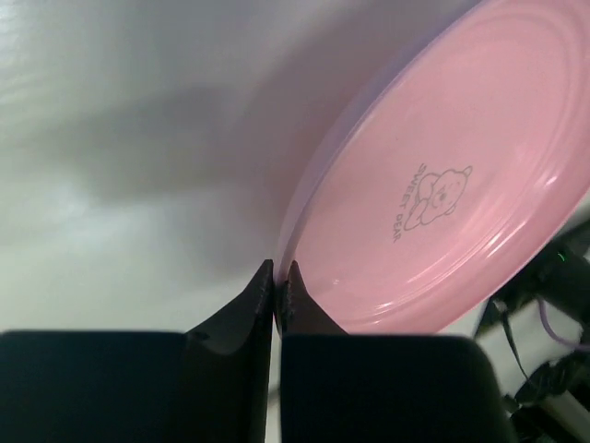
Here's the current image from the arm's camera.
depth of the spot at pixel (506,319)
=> Approximately 17.1 in
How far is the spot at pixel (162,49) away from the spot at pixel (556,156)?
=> Approximately 8.0 in
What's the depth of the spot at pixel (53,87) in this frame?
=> Approximately 4.6 in
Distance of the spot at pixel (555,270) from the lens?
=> Approximately 15.3 in
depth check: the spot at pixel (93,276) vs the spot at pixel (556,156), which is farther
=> The spot at pixel (556,156)
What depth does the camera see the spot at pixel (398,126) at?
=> Approximately 5.4 in
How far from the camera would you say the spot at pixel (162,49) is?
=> Approximately 5.0 in
